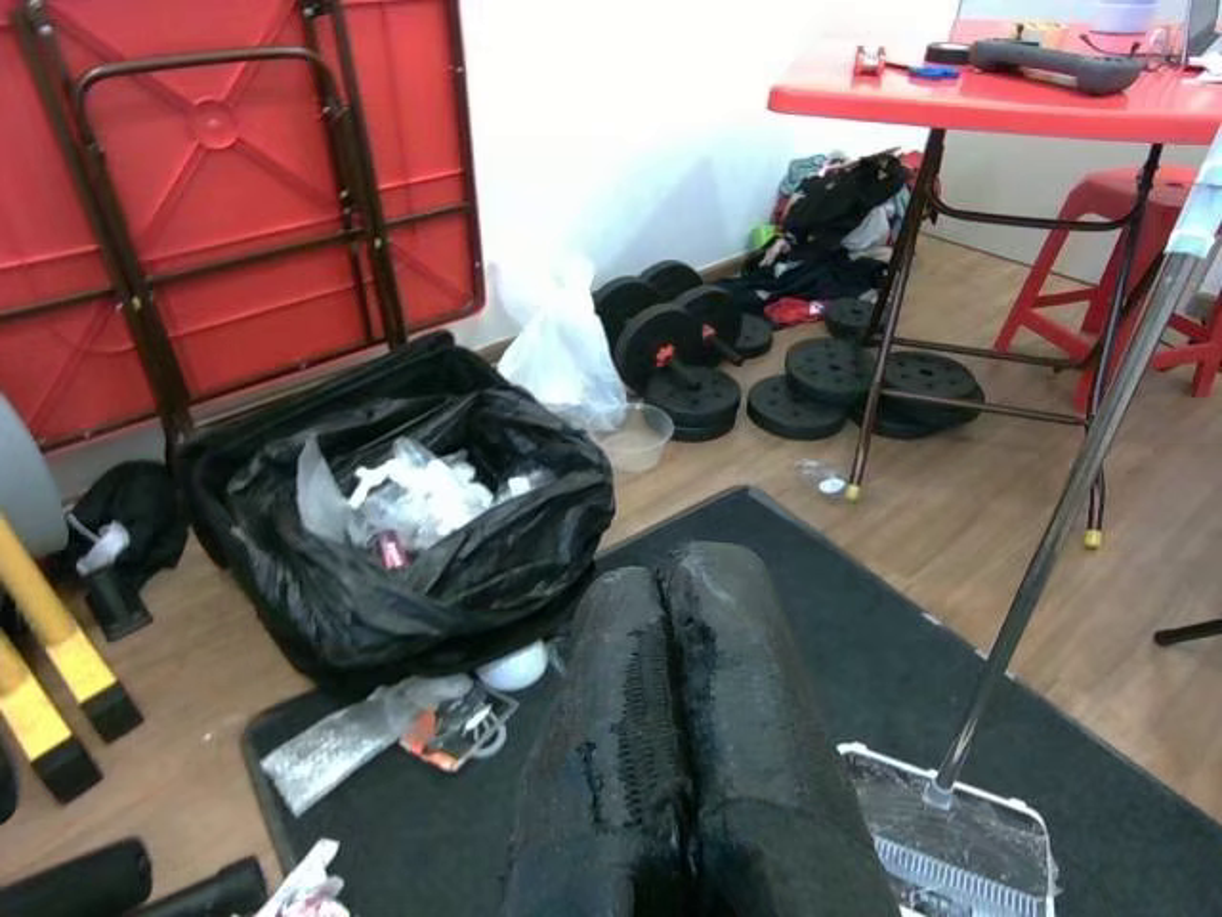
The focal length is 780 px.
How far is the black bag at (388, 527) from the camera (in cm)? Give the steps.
Physical size ≈ 49.3 cm
Opposite edges: (244, 589), (590, 442)
Apparent size = sqrt((590 - 244)^2 + (589 - 442)^2) = 376 px
Depth = focal length * physical size / apparent size = 780 * 49.3 / 376 = 102.3 cm
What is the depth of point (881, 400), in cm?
155.2
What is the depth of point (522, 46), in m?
1.41
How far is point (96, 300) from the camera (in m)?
1.10
